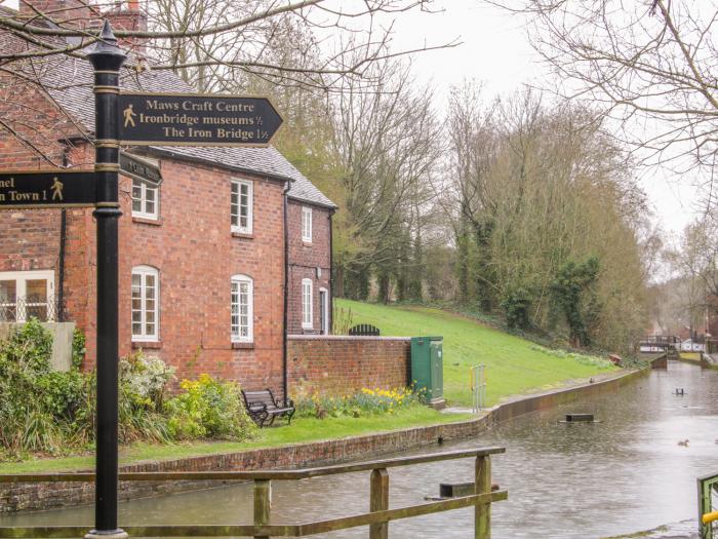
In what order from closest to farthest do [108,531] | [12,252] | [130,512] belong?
[108,531], [130,512], [12,252]

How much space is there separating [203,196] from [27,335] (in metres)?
5.93

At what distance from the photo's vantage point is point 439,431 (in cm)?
2284

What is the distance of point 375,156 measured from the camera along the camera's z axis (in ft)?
179

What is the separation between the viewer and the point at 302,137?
157 feet

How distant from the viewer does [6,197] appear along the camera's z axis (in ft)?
20.5

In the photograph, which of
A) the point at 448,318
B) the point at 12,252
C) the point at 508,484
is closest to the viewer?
the point at 508,484

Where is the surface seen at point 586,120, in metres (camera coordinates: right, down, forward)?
(2.91, -1.90, 13.44)

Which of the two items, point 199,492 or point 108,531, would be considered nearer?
point 108,531

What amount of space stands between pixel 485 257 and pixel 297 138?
18.6 metres

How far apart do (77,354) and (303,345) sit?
23.3ft

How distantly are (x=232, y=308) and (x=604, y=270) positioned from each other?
37.0 metres

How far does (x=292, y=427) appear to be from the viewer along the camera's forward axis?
2098 cm

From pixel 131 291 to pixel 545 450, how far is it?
8864 mm

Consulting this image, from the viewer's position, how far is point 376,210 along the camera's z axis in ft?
185

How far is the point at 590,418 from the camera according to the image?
28.3 meters

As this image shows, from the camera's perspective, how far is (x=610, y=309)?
191 ft

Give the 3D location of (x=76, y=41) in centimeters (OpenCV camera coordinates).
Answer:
(-556, -448, 2064)

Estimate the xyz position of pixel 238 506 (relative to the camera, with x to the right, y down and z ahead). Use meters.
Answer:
(-1.63, 3.20, 14.17)

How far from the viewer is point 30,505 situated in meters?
13.4

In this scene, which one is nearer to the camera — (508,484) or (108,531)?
(108,531)

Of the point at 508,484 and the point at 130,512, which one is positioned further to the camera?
the point at 508,484

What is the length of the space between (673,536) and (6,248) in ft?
47.8
